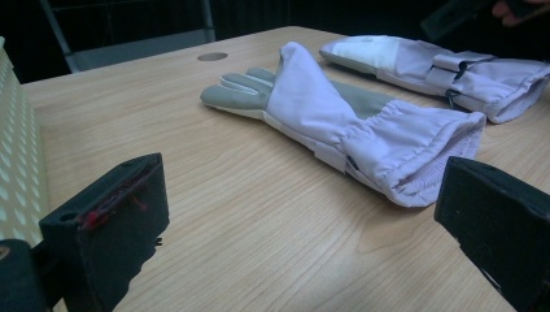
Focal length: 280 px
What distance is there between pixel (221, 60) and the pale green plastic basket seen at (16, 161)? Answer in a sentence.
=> A straight line from pixel (221, 60) to the pale green plastic basket seen at (16, 161) would be 33.5 cm long.
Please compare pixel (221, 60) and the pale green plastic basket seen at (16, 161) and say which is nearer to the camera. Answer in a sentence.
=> Of pixel (221, 60) and the pale green plastic basket seen at (16, 161), the camera is closer to the pale green plastic basket seen at (16, 161).
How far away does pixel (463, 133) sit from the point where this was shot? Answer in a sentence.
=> The range from the camera to pixel (463, 133) is 18.4 cm.
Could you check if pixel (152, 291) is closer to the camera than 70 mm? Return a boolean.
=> False
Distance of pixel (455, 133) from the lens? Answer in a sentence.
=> Along the camera's viewing axis, pixel (455, 133) is 17.6 cm out.
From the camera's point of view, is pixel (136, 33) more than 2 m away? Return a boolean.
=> False
